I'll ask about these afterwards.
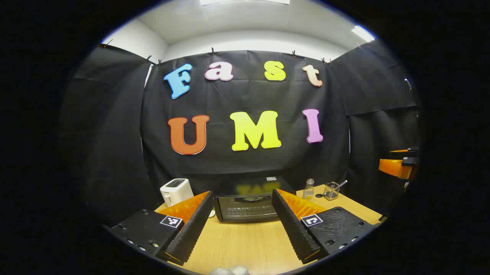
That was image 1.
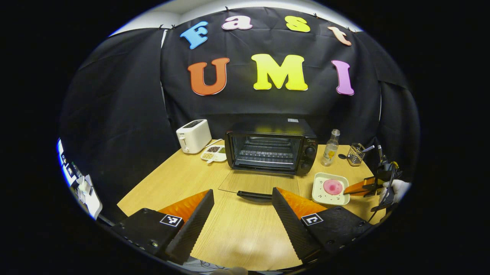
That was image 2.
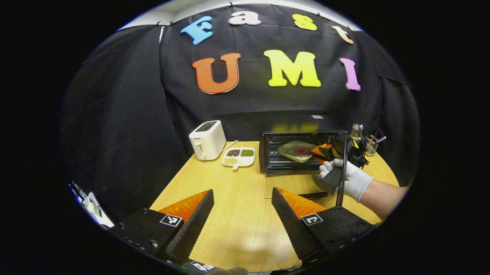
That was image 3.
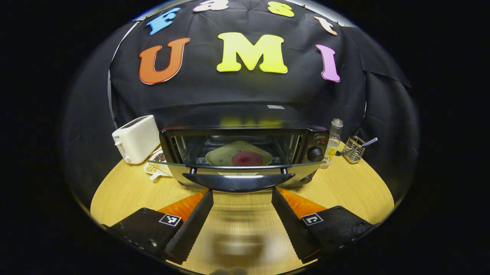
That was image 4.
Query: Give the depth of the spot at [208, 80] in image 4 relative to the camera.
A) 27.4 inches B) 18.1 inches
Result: B
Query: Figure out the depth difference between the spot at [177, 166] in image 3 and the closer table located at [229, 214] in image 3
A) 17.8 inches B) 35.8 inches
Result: A
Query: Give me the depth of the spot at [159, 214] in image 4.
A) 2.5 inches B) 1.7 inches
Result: A
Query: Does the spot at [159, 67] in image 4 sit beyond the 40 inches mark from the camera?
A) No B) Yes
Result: A
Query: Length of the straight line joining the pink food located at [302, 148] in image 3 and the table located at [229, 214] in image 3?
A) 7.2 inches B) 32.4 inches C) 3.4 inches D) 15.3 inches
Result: D
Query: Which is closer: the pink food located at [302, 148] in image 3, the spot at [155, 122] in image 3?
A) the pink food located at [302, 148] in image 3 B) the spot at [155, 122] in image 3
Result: A
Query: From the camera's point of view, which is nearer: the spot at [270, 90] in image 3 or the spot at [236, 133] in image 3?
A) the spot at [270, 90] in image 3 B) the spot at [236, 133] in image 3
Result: A
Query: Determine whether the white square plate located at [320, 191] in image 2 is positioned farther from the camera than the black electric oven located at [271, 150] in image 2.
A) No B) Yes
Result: A
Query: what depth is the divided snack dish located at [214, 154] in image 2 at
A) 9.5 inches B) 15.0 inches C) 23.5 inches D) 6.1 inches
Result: C
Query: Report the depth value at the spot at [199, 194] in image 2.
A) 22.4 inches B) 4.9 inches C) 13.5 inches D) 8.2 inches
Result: B
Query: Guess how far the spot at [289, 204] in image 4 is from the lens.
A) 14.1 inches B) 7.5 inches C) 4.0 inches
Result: C
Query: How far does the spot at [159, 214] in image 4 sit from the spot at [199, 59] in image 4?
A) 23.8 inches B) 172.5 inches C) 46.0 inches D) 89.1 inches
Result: A
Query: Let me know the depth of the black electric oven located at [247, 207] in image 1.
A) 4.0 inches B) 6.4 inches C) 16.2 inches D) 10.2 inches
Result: C
